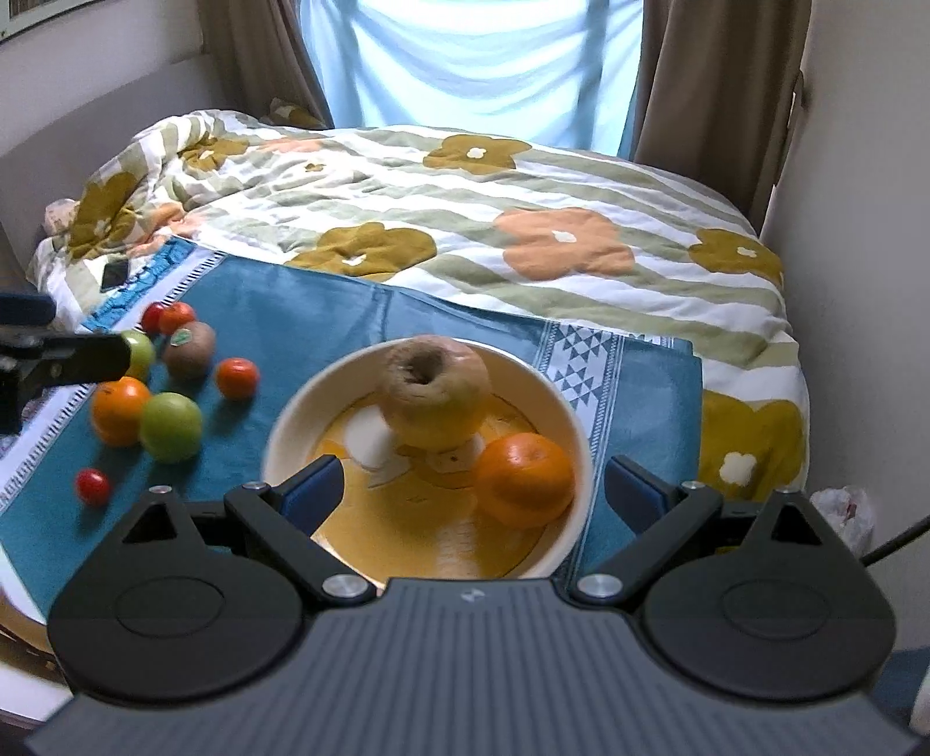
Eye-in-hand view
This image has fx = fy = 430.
Grasp planning: width of the orange in millimetres? roughly 59 mm
Need to know the nearer one: the green apple near <172, 426> or the kiwi. the green apple
Seen from the camera, which is farther off, the orange or the flowered quilt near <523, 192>? the flowered quilt
Which is more close to camera, the phone or the blue cloth? the blue cloth
In the actual world, the brownish apple near <433, 387> is how far from the green apple near <172, 426> in millimetres? roughly 194 mm
Can you tell how far the brownish apple near <433, 387> is from the camera in millimetres? roughly 252 mm
